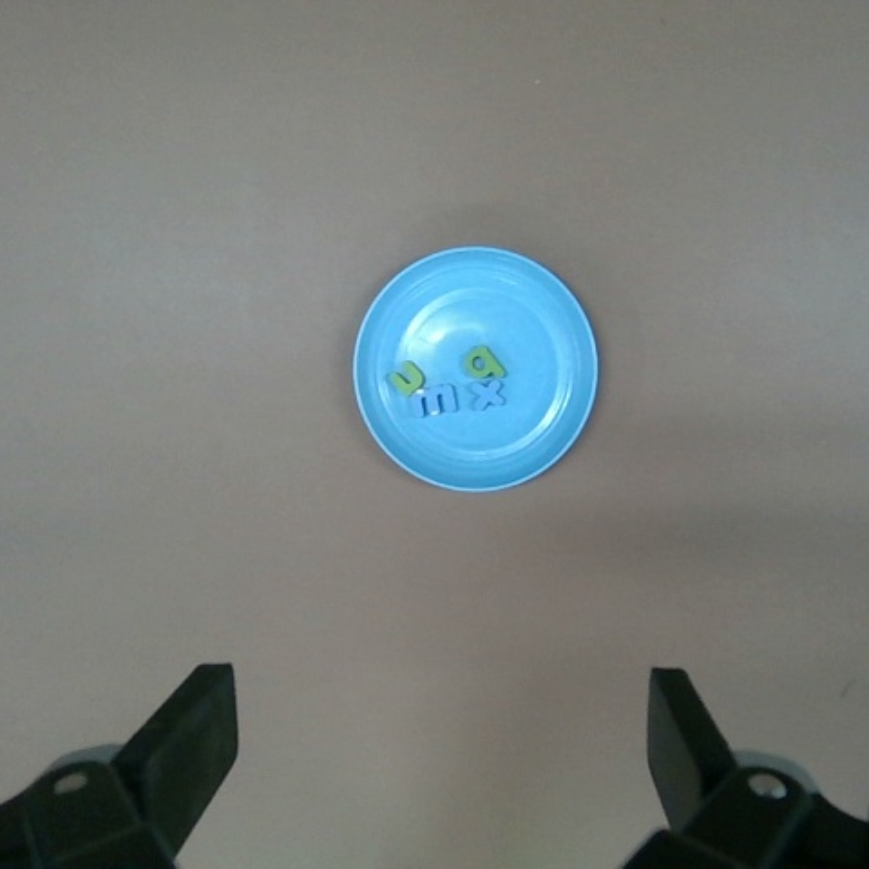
> is the blue plate over 100 mm wide
Yes.
